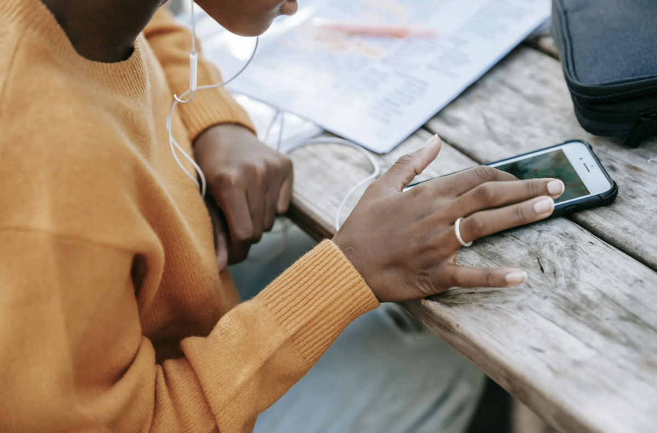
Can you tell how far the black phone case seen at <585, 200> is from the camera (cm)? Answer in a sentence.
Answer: The black phone case seen at <585, 200> sits 43 centimeters from the camera.
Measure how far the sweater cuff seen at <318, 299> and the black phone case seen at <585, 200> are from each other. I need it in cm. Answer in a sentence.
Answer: The actual distance between the sweater cuff seen at <318, 299> and the black phone case seen at <585, 200> is close to 16 centimeters.
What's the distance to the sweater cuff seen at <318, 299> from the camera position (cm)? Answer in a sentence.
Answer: In this image, the depth of the sweater cuff seen at <318, 299> is roughly 44 centimeters.
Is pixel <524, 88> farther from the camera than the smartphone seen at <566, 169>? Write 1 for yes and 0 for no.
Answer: 1
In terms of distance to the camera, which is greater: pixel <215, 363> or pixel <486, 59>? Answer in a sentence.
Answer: As for pixel <215, 363> and pixel <486, 59>, the farther away is pixel <486, 59>.
